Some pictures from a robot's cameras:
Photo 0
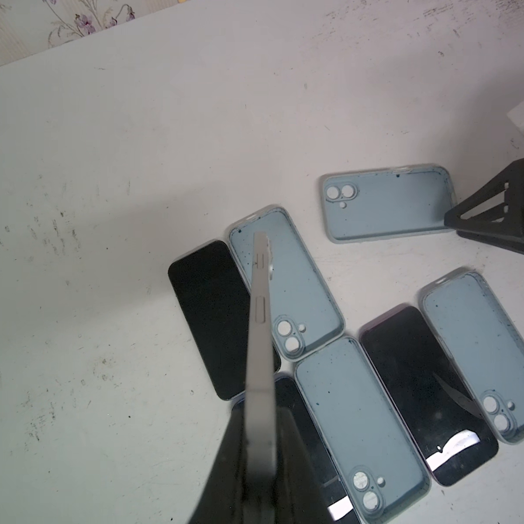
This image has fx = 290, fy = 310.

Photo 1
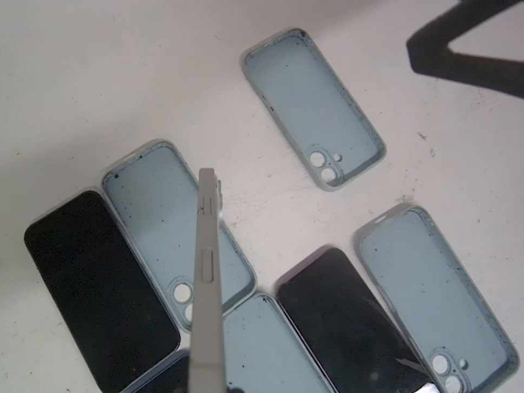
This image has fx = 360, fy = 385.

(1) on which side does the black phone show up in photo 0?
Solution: right
